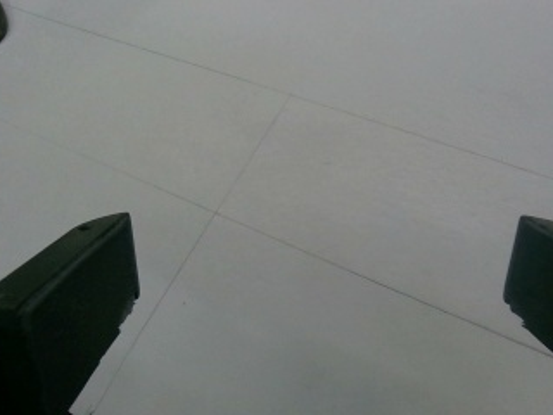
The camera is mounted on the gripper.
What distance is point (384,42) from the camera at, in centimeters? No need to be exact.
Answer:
Roughly 26 cm from the viewpoint.
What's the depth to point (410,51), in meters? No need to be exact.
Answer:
The camera is 0.25 m from point (410,51).
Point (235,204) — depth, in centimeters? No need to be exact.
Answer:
20 cm from the camera.
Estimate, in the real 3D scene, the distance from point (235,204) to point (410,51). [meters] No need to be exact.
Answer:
That's roughly 0.16 m.
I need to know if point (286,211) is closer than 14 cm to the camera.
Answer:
no
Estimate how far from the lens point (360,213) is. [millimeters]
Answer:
196 mm or so.
